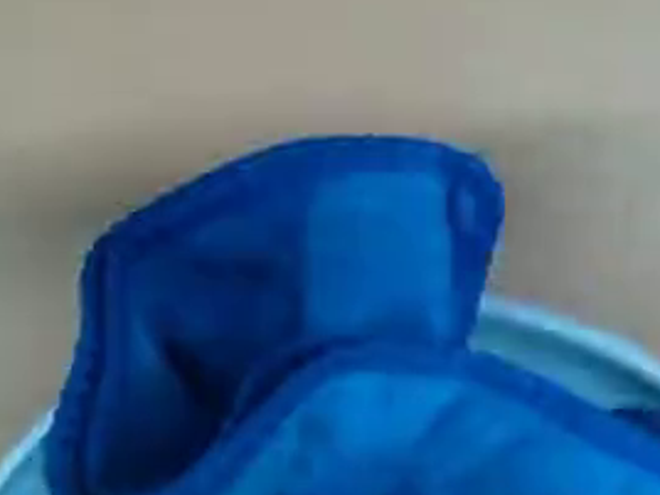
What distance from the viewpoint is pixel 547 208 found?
0.640 ft

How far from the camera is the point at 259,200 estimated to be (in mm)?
138

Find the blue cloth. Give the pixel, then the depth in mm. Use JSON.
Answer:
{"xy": [395, 414], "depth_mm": 125}

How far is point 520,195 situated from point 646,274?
30 mm

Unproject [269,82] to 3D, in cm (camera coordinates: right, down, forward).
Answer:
(-1.2, -3.4, 20.1)

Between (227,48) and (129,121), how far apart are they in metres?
0.026

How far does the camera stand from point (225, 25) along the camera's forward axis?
20.1 centimetres

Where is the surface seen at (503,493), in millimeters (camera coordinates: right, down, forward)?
(24, 34, 128)

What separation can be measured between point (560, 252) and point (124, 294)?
0.097 meters

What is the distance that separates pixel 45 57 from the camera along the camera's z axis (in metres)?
0.206

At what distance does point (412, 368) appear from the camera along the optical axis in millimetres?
125

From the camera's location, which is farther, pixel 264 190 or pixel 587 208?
pixel 587 208

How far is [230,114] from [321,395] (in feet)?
0.313

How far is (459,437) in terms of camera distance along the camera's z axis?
12.7cm

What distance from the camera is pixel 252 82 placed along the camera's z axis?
0.201 metres

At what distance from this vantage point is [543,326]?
6.85 inches
